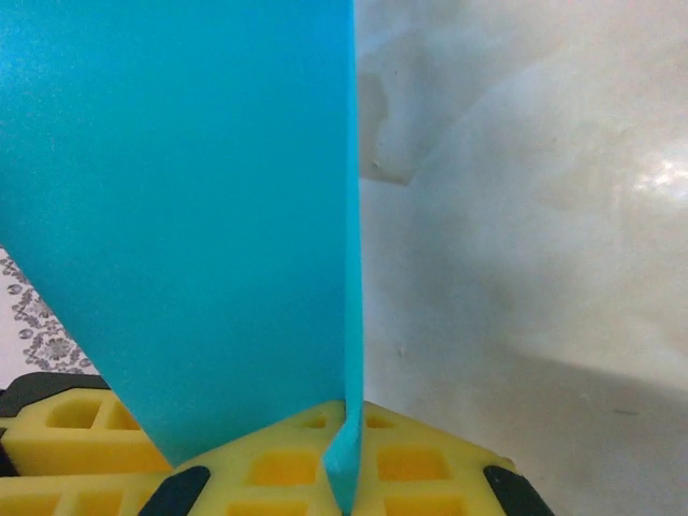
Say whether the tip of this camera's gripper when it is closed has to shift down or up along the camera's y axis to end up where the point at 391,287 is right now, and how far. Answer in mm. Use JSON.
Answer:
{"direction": "up", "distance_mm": 29}

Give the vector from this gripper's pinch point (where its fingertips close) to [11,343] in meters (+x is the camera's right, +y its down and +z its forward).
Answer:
(-0.419, 0.066, 0.432)

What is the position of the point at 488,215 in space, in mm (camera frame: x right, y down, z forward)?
(26, -8, 75)

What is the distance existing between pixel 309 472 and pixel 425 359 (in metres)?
0.036

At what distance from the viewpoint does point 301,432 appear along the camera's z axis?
75 millimetres

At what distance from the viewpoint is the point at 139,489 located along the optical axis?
0.082m

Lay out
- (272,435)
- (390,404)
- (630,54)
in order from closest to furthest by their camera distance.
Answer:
(630,54)
(272,435)
(390,404)

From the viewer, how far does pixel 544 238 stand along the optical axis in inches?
2.66

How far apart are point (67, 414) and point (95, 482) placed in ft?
0.097

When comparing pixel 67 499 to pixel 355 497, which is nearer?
pixel 355 497

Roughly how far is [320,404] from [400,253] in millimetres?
37

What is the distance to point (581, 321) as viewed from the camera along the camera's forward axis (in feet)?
0.215

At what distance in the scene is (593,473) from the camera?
6.9 centimetres

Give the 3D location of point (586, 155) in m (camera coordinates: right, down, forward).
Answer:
(0.035, -0.015, 0.060)

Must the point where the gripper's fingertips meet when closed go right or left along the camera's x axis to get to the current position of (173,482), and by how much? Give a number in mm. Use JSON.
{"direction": "left", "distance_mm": 25}

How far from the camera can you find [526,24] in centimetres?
6.3

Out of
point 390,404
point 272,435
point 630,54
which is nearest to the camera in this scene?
point 630,54

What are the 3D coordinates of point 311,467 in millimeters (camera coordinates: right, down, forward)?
(-5, 34, 69)

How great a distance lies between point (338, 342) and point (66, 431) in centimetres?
6.6

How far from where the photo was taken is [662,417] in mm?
59

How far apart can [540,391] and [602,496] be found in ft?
0.060

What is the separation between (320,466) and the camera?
0.066m

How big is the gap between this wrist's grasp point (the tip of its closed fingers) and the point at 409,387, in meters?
0.018

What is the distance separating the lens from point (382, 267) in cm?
10.1

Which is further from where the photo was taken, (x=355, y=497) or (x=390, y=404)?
(x=390, y=404)

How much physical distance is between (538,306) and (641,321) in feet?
0.050

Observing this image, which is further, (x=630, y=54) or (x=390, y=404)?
(x=390, y=404)
